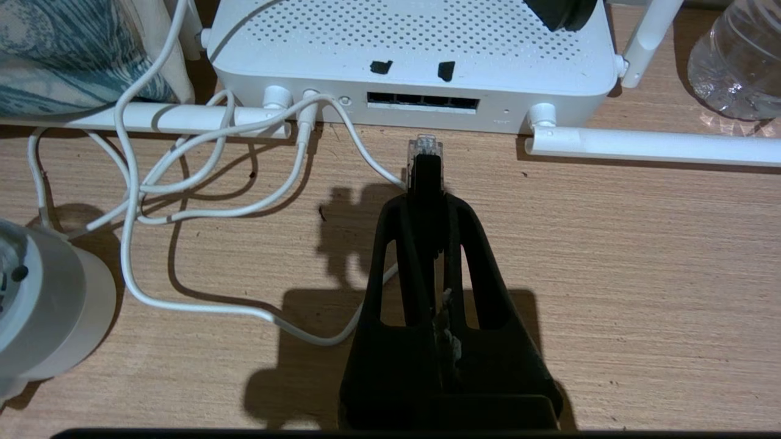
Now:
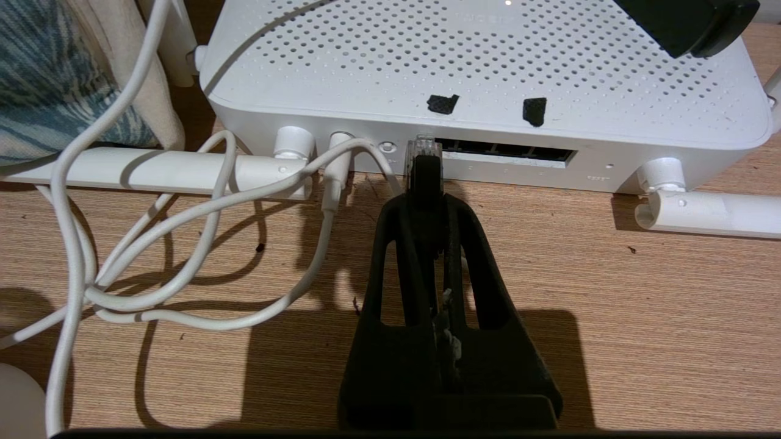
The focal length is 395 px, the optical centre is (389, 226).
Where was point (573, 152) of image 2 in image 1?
[478, 101]
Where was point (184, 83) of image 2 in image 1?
[194, 57]
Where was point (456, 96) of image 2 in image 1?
[391, 61]
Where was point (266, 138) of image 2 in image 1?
[256, 95]
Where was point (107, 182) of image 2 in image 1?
[142, 126]
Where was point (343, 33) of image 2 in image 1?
[311, 18]
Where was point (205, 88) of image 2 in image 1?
[210, 58]
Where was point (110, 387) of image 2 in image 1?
[150, 266]
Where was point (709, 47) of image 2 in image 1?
[573, 22]
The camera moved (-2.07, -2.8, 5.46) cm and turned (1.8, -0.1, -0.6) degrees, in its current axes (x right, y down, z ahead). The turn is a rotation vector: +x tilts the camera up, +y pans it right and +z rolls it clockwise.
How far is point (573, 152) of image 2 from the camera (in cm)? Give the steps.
Match in image 1: (478, 101)
Lens distortion: small
With the camera's turn undone = (478, 101) rotated by (-1.8, 0.1, 0.6) degrees = (479, 115)
Disparity in x = 479 - 573 = -94 px
Pixels from centre = 479 - 389 = 90 px
Depth = (focal length * move right - pixels from centre * move ahead) / disparity = (395 * (-2.07) - 90 * 5.46) / (-94) = (-817.65 - 491.4) / (-94) = -1309.05 / (-94) = 13.9 cm
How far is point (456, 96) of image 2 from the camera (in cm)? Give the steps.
Match in image 1: (391, 61)
Lens distortion: small
With the camera's turn undone = (391, 61) rotated by (-1.8, 0.1, 0.6) degrees = (393, 75)
Disparity in x = 393 - 456 = -63 px
Pixels from centre = 393 - 389 = 4 px
Depth = (focal length * move right - pixels from centre * move ahead) / disparity = (395 * (-2.07) - 4 * 5.46) / (-63) = (-817.65 - 21.84) / (-63) = -839.49 / (-63) = 13.3 cm
